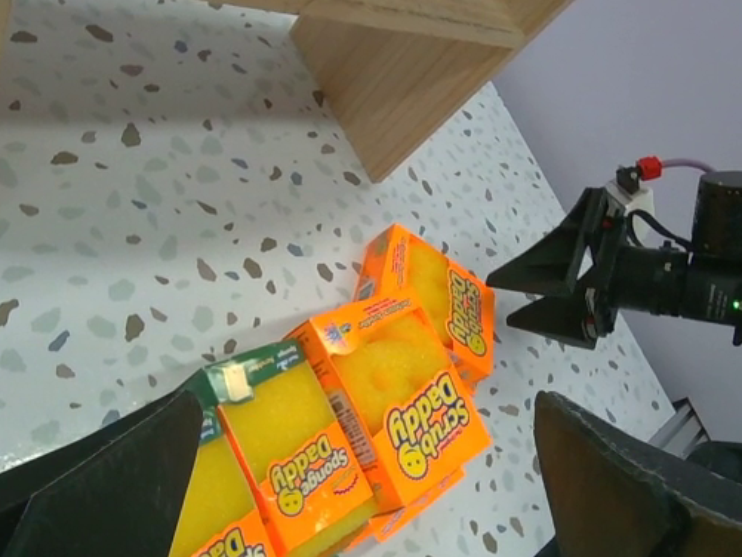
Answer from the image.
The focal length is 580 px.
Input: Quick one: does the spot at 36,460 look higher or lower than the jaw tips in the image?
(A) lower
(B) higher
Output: A
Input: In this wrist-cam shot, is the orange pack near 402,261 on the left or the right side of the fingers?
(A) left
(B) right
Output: B
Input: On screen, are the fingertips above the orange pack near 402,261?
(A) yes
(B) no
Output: B
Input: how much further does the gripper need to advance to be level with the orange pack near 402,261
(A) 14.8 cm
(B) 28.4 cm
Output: B
